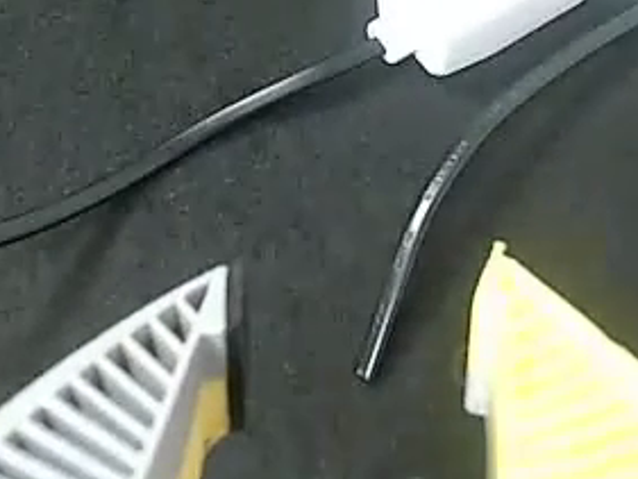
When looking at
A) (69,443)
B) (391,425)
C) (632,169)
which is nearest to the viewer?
(69,443)

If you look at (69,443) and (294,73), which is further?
(294,73)

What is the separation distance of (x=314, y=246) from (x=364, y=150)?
0.087 ft

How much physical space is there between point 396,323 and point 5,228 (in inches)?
3.44

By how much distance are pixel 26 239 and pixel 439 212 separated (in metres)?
0.092

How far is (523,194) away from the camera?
0.760 feet

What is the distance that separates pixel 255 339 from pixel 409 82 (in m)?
0.073

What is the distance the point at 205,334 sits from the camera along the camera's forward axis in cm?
11.5

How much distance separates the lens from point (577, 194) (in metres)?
0.232

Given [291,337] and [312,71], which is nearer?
[291,337]

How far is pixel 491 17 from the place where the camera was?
235mm

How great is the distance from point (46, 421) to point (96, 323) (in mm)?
120

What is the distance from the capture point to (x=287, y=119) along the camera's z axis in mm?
241

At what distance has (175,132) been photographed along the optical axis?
24.0cm

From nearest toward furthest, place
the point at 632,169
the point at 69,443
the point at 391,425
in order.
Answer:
the point at 69,443
the point at 391,425
the point at 632,169

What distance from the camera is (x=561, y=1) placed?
24.5 cm

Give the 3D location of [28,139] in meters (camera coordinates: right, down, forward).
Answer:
(-0.068, -0.023, 0.239)

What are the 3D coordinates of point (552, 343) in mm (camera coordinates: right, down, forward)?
(26, 11, 115)

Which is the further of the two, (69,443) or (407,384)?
(407,384)

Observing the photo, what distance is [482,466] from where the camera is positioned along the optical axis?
0.206 metres

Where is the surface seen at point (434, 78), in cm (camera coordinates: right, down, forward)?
(2.8, -3.8, 24.5)

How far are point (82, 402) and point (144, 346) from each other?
11mm

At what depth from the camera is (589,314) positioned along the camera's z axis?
220 mm
